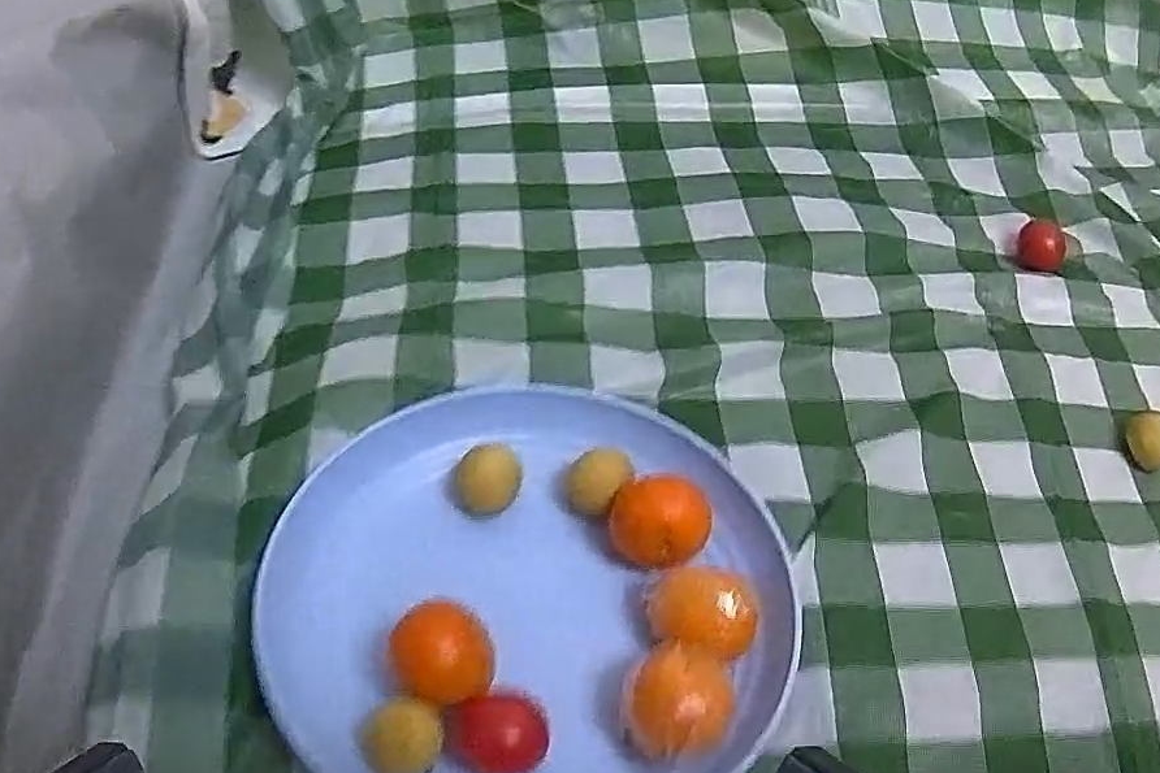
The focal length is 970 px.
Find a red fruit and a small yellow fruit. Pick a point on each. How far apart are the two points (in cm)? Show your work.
Red fruit: at (496, 734), depth ≈ 31.4 cm
Small yellow fruit: at (402, 734), depth ≈ 31.5 cm
Difference in the image plane ≈ 3.1 cm
Depth difference = 31.5 − 31.4 = 0.1 cm
Distance = √(difference in the image plane² + depth difference²) = √(3.1² + 0.1²) = 3.1 cm
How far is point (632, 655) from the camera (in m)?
0.349
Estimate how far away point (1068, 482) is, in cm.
38.6
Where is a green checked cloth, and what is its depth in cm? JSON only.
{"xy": [705, 1], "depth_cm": 54.5}
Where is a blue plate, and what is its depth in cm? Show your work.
Location: (373, 535)
Edge pixels: (252, 626), (800, 626)
Apparent size = 800 − 252 = 548 px
Real size ≈ 19.6 cm
Distance from the camera = focal length × real size / apparent size = 970 × 19.6 / 548 = 34.7 cm
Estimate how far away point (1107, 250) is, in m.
0.463
